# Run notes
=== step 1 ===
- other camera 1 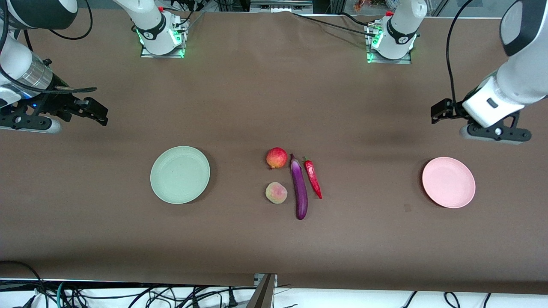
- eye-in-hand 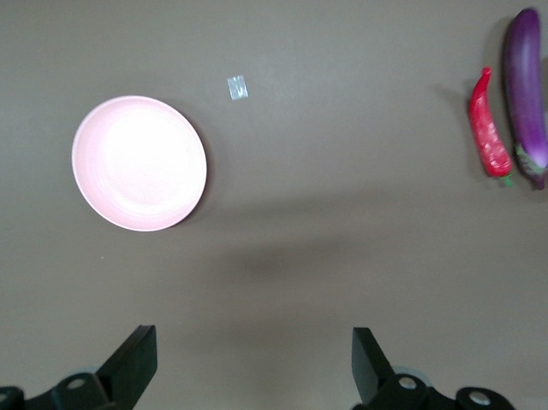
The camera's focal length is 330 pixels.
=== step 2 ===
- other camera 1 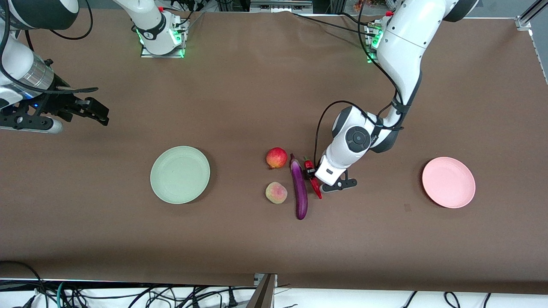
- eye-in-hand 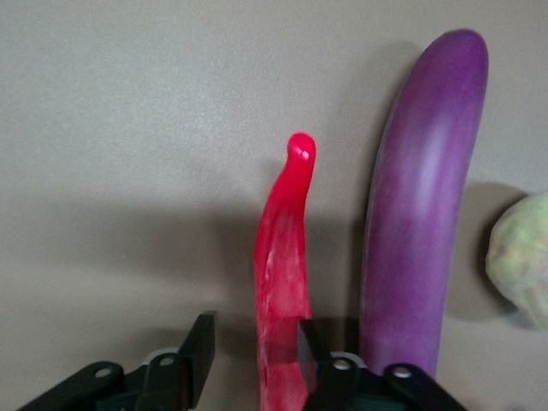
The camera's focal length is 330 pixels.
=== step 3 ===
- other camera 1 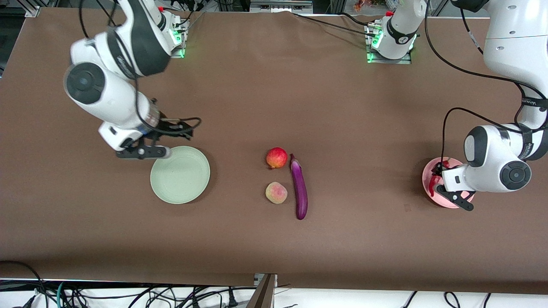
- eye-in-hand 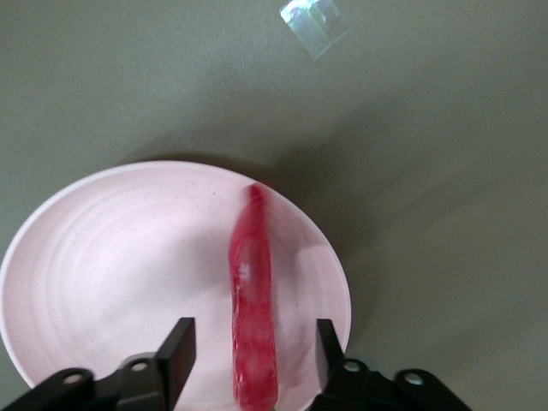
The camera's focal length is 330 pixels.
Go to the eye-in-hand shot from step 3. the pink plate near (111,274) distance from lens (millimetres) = 197
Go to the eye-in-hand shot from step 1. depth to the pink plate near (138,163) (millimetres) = 502
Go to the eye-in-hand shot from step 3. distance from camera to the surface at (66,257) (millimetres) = 188
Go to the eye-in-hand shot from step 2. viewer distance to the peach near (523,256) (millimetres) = 154
